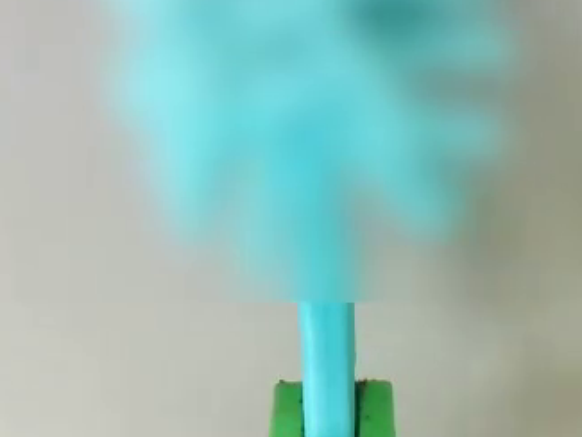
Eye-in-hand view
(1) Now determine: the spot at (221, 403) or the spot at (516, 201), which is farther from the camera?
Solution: spot at (221, 403)
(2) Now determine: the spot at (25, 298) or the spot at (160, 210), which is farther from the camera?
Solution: spot at (25, 298)
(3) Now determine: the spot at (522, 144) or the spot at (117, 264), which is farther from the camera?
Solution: spot at (117, 264)
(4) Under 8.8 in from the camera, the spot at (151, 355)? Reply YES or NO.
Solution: NO.
